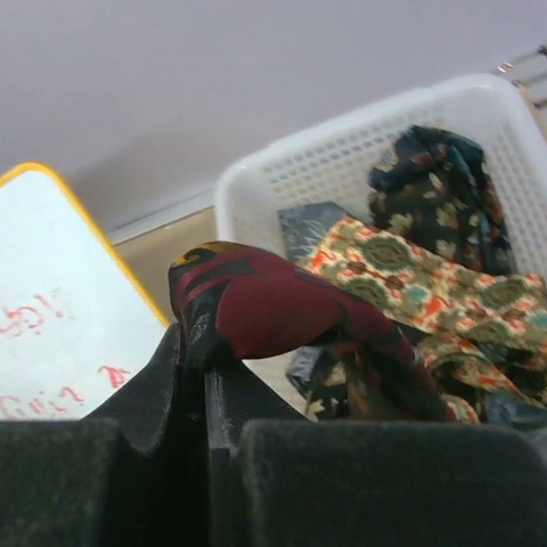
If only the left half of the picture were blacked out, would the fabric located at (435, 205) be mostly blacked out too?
No.

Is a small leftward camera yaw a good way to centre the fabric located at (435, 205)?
No.

